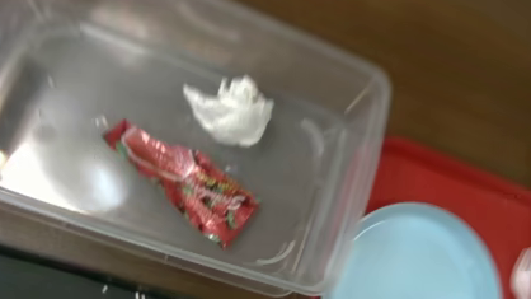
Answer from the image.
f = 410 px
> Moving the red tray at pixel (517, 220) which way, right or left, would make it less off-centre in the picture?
Left
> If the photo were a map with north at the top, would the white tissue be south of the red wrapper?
No
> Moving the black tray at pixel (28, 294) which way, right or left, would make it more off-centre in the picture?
Left
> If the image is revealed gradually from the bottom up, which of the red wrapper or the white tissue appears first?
The red wrapper
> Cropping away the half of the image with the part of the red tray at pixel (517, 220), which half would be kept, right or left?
Left
